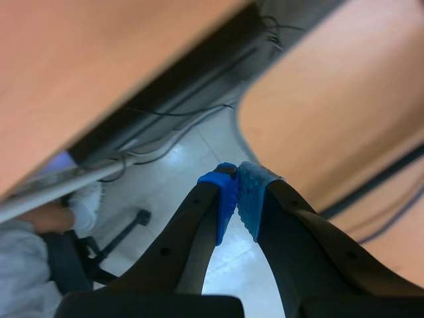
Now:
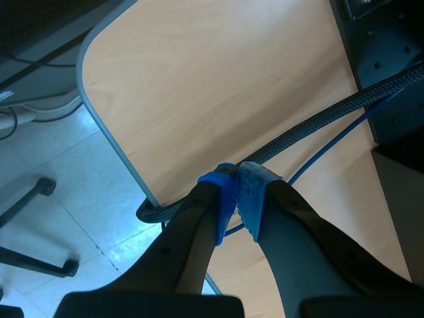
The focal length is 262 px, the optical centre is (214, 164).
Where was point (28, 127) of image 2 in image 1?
[130, 169]
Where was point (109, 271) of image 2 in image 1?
hidden
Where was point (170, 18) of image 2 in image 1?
[305, 67]
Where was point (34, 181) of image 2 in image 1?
[134, 214]
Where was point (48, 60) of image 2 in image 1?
[170, 111]
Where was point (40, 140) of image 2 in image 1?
[139, 179]
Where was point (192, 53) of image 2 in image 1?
[323, 91]
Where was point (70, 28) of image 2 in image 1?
[194, 84]
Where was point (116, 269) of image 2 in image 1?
hidden
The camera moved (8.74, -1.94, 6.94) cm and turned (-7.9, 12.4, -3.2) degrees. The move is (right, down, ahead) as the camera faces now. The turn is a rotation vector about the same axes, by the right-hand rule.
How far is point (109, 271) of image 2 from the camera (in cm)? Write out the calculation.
Match in image 1: hidden, so can't triangulate
Depth ≈ 118.6 cm
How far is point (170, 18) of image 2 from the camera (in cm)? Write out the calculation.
Match in image 1: (305, 67)
Lens distortion: small
With the camera's turn undone = (305, 67) rotated by (7.9, -12.4, 3.2) degrees = (255, 34)
Parallax in x = 255 - 170 = 85 px
Pixels from centre = 255 - 214 = 41 px
Depth = (focal length × move right - pixels from centre × move ahead) / parallax = (262 × 8.74 - 41 × 6.94) / 85 = (2289.88 - 284.54) / 85 = 2005.34 / 85 = 23.6 cm
